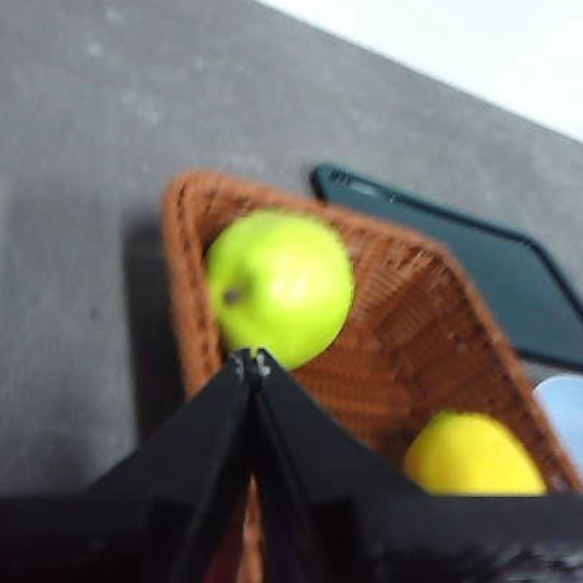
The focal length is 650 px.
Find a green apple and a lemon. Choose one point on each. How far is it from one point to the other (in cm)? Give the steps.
Green apple: at (277, 266), depth ≈ 27.7 cm
Lemon: at (465, 453), depth ≈ 28.0 cm
Difference in the image plane ≈ 11.3 cm
Depth difference = 28.0 - 27.7 = 0.3 cm
Straight-line distance = √(difference in the image plane² + depth difference²) = √(11.3² + 0.3²) = 11.3 cm
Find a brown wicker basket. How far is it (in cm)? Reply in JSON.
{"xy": [421, 349], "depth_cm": 37.8}
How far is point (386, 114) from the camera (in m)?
0.71
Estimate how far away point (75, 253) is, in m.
0.34
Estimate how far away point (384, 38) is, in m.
0.85
